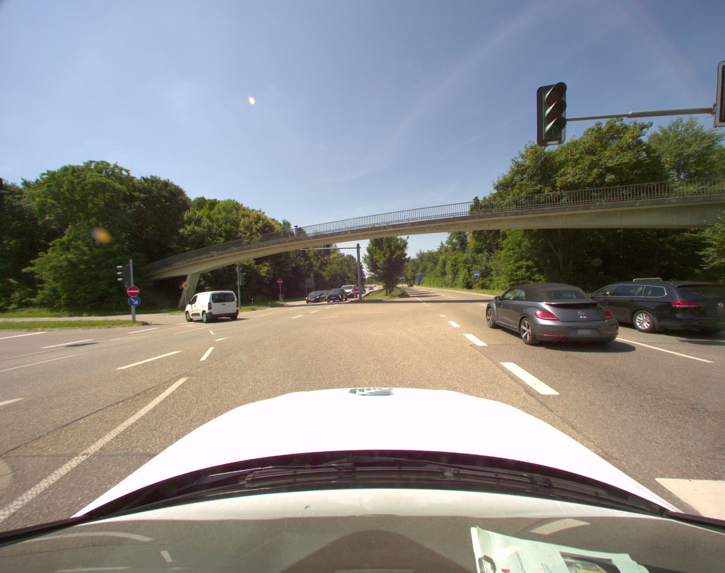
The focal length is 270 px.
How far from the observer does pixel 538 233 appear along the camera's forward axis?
81.9 ft

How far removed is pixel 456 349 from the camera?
638 centimetres

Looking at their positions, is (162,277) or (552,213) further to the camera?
(162,277)

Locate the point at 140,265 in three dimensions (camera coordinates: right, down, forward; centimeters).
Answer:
(-2891, -238, 3458)

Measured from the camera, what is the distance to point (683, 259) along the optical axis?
2521 centimetres

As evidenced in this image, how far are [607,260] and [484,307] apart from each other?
2379cm

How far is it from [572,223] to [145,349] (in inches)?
909

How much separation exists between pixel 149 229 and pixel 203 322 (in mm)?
30683

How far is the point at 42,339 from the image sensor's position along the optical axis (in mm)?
12531

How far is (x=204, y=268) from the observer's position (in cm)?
3200

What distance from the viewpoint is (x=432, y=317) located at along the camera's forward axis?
12378 mm

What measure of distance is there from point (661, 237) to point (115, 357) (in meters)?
37.9

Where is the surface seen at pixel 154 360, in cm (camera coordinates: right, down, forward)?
(-506, 176, 643)

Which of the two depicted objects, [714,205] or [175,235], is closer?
[714,205]

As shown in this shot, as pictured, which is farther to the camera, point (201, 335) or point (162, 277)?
point (162, 277)

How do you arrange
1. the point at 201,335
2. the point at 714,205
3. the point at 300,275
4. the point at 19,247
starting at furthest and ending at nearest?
the point at 300,275, the point at 19,247, the point at 714,205, the point at 201,335

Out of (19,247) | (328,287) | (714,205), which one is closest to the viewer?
(714,205)

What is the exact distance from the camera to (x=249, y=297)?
1582 inches

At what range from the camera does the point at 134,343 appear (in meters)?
9.51

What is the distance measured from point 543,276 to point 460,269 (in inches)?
974

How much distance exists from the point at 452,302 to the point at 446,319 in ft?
34.1

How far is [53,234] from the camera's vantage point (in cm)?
3574

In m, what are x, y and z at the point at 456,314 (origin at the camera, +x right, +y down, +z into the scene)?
(4.34, 1.44, 13.23)
